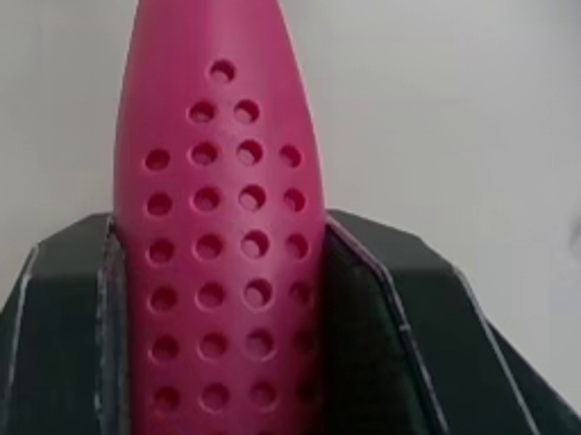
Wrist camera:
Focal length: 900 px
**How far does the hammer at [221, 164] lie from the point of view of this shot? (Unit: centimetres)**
8.5 centimetres

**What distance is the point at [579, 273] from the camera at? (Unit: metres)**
0.130 metres

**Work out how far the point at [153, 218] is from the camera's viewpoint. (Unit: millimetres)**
84 millimetres

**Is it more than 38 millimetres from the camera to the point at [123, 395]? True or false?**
true

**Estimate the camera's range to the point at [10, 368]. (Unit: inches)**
2.5 inches

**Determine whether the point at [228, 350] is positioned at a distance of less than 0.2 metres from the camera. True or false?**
true

